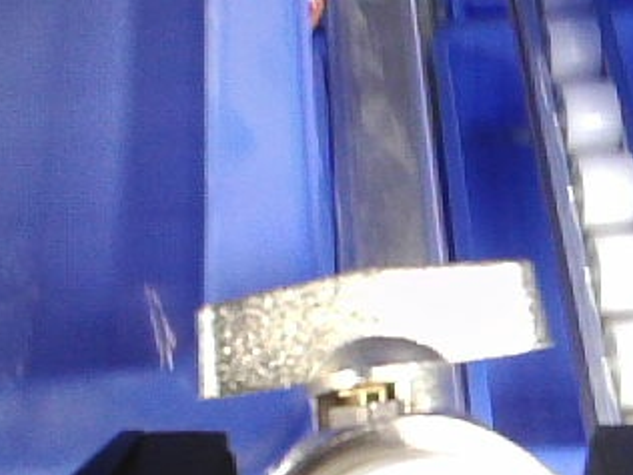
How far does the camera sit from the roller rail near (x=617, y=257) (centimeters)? 37.1 centimeters
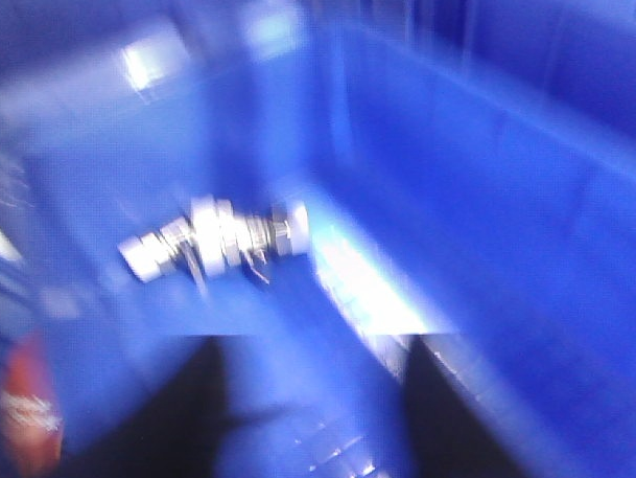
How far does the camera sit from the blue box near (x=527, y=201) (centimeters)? 35.3 centimeters
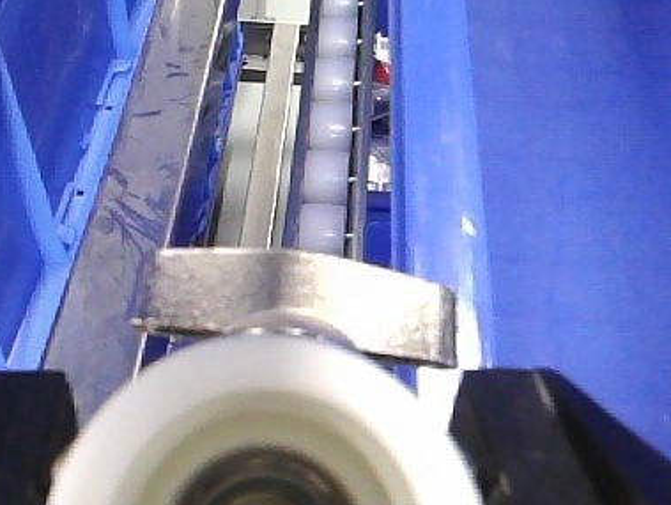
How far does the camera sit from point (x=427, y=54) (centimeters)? 22.3 centimeters
